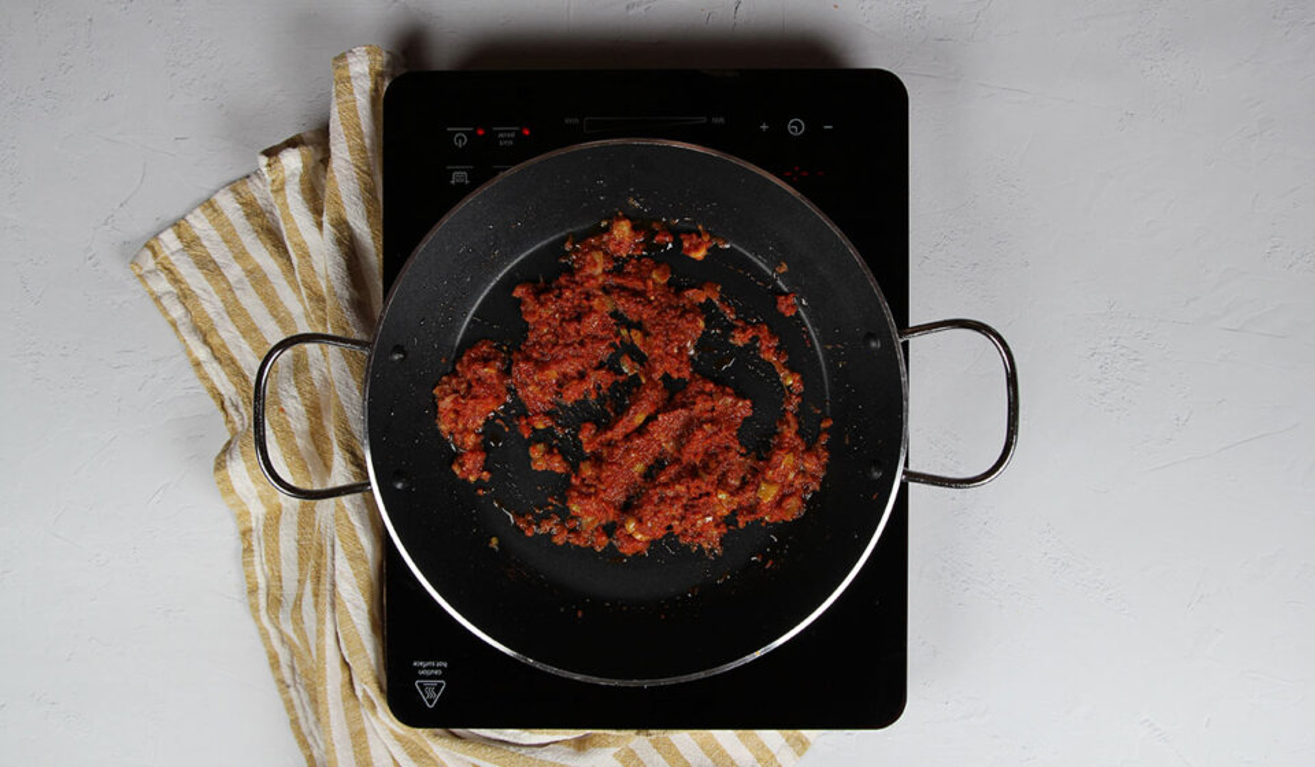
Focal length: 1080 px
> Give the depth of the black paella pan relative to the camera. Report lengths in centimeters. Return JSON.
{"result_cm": 58.9}
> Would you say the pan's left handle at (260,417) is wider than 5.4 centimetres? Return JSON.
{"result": true}
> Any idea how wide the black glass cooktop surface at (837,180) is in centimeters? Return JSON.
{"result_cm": 28.0}
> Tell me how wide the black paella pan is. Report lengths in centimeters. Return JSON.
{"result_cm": 29.1}
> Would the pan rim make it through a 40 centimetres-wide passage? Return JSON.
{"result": true}
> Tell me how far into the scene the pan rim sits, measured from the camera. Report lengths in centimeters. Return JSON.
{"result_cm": 56.5}
